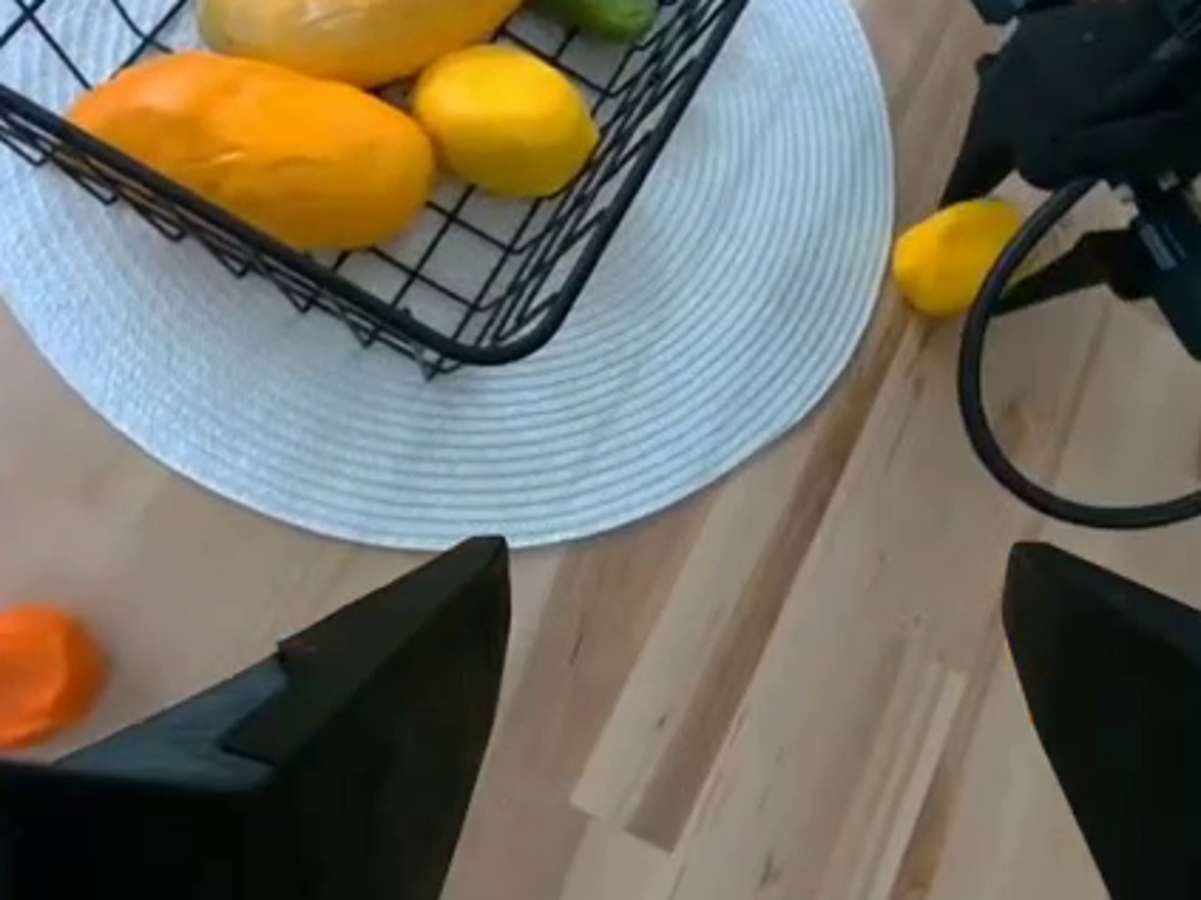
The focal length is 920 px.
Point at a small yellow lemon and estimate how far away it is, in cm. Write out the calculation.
Position in the image: (501, 117)
Opposite edges: (440, 60), (563, 182)
Size in the image = sqrt((563 - 440)^2 + (182 - 60)^2) = 173 px
Real size: about 6.0 cm
Distance = focal length * real size / size in the image = 920 * 6.0 / 173 = 31.9 cm
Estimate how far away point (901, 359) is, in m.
0.408
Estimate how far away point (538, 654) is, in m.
0.335
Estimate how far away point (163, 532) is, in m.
0.308
